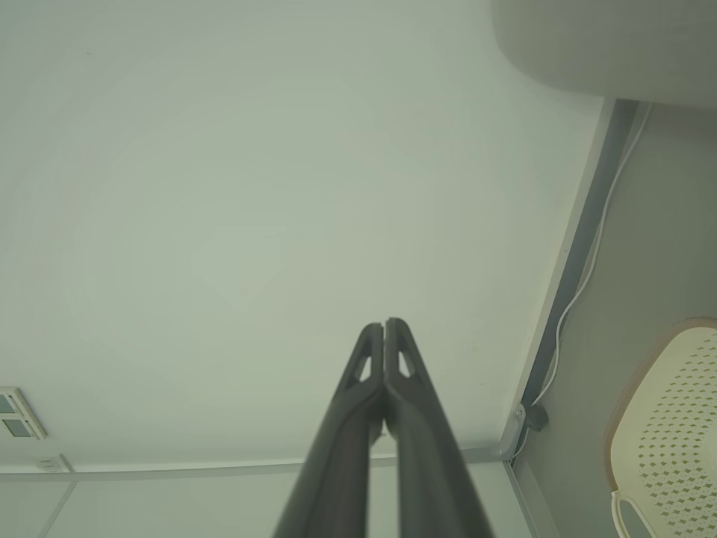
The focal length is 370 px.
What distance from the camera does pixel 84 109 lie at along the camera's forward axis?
0.601 m

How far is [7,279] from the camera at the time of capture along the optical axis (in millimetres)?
703

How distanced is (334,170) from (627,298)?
58.0 centimetres

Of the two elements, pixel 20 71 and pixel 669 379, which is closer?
pixel 669 379

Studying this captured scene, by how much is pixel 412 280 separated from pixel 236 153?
15.87 inches

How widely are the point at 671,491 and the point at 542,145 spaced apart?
0.587m

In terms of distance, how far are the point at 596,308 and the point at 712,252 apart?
0.865 ft

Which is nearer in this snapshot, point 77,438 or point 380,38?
point 380,38

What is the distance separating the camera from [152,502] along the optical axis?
923mm

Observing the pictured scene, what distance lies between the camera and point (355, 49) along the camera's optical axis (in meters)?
0.598

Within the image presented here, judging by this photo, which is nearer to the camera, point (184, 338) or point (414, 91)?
point (414, 91)

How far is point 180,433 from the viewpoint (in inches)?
35.14

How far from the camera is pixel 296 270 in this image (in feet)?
2.429

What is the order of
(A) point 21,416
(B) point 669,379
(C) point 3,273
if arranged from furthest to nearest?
(A) point 21,416, (C) point 3,273, (B) point 669,379

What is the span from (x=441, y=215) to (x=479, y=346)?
1.111ft

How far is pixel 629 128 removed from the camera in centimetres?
64.5

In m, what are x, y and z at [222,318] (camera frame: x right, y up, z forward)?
(-0.283, -0.104, 0.773)

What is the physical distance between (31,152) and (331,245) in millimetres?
506

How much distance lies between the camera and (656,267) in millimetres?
571

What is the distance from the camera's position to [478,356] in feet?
2.804

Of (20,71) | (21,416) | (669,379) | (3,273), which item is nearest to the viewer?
(669,379)

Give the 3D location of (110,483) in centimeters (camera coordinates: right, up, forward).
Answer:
(-66.8, -57.7, 96.2)

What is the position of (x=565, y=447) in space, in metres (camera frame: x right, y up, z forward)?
(0.486, -0.418, 0.797)
